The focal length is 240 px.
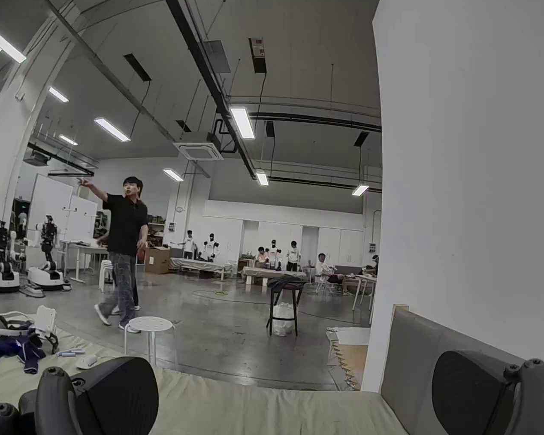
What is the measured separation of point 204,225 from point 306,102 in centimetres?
514.0

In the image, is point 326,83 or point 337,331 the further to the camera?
point 326,83

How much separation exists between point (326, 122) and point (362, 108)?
2.414 metres

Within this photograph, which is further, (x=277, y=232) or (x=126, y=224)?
(x=277, y=232)

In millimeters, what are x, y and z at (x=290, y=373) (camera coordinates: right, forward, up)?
(135, 1812, -1342)

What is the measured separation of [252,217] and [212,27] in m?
5.796

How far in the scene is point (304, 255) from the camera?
7902 mm

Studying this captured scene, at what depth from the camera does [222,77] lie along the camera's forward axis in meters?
5.760

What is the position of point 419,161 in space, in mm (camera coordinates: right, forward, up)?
(623, 900, 253)

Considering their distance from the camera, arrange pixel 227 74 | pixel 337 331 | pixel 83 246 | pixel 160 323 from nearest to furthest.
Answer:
pixel 160 323 → pixel 337 331 → pixel 83 246 → pixel 227 74

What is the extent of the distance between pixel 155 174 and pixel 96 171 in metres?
3.194

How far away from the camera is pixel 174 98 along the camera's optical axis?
21.784 ft

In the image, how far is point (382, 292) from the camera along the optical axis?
118.8cm

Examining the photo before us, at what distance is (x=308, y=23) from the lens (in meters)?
3.815

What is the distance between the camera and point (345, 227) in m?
7.998

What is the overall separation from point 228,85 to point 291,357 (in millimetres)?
6488

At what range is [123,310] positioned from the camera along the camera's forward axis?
2268 mm

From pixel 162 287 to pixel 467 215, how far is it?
18.736 feet

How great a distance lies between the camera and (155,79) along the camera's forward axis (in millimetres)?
5698

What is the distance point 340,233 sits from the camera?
312.57 inches

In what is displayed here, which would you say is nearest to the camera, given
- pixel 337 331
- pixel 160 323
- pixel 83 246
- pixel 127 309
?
pixel 160 323

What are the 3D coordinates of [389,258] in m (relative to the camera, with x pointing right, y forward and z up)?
(0.609, 1.153, -0.209)

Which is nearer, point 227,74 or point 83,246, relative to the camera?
point 83,246
